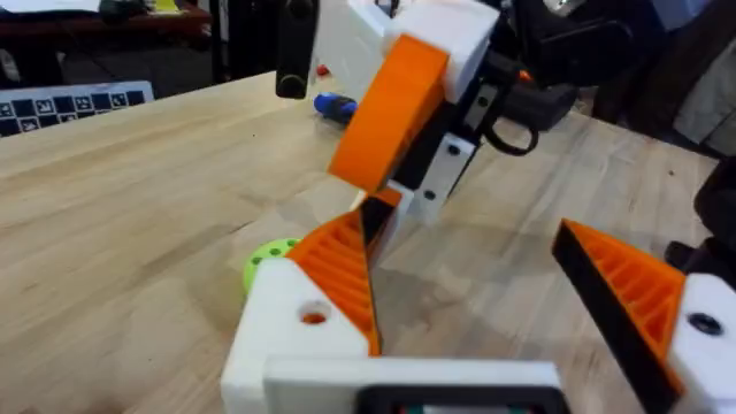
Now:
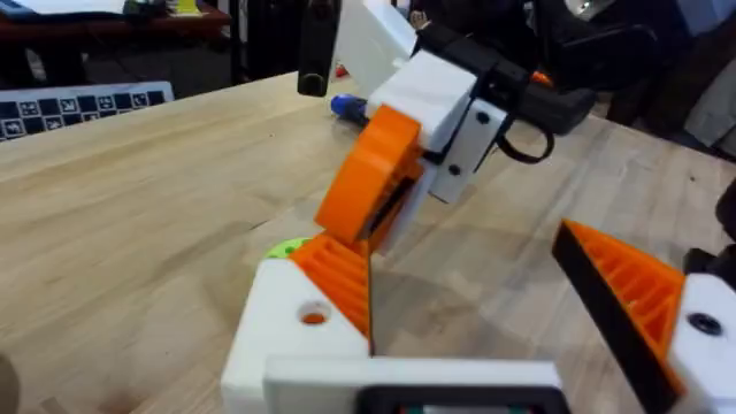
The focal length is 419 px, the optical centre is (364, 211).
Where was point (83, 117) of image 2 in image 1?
[60, 119]
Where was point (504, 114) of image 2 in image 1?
moved
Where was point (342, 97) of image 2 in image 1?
[325, 95]
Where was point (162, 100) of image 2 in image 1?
[142, 100]
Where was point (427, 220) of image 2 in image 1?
[414, 217]
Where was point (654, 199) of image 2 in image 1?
[635, 193]
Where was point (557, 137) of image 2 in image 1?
[540, 132]
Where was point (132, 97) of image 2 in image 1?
[111, 97]
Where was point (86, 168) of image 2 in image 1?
[64, 170]
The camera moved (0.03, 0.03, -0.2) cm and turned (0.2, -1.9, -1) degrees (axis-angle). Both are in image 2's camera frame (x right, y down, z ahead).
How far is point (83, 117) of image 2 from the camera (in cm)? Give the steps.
In image 1: (60, 119)
Lens distortion: small
Corrected for the turn = (60, 119) rotated by (-0.2, 1.9, 1) degrees = (83, 118)
Shift in y = 118 - 117 = 1 px, too small to triangulate
Depth by eye ≈ 135.3 cm
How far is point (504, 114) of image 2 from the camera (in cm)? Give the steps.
In image 1: it moved, so can't triangulate
Depth by eye ≈ 21.5 cm
